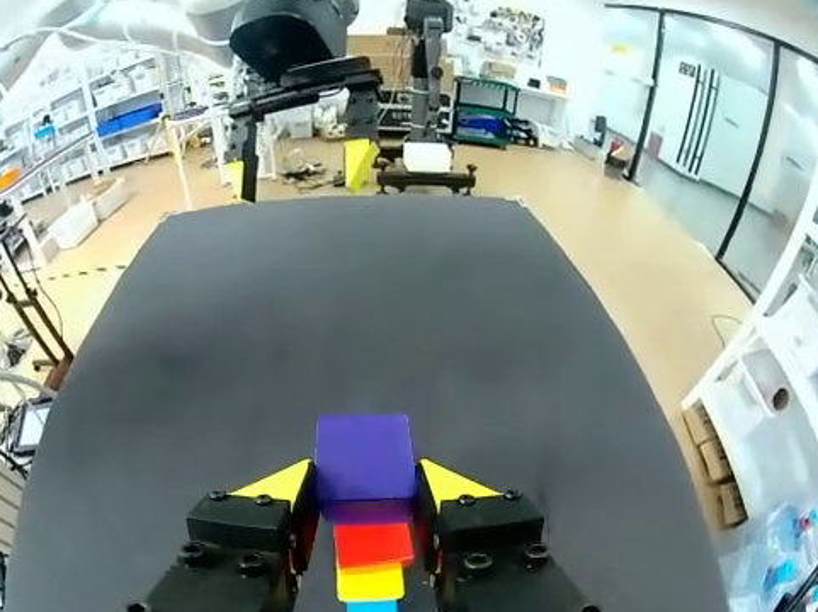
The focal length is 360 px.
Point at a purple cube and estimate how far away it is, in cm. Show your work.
Location: (364, 461)
Opposite edges: (315, 459), (412, 455)
Apparent size = sqrt((412 - 315)^2 + (459 - 455)^2) = 97 px
Physical size ≈ 2.9 cm
Distance from the camera = focal length * physical size / apparent size = 360 * 2.9 / 97 = 10.8 cm
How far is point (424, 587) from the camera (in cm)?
20.1
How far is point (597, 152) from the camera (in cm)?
354.9
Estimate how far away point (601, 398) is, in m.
0.311
